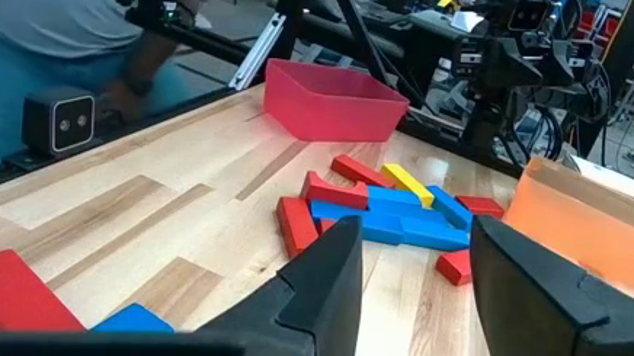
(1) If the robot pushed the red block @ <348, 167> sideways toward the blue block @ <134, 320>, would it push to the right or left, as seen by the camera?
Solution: Left.
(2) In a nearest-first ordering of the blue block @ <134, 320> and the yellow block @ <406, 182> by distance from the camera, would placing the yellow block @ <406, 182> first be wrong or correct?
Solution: Wrong.
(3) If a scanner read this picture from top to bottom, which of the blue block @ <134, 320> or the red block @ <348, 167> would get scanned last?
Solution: The blue block.
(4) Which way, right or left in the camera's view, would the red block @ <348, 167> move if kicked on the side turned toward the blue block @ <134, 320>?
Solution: Right.
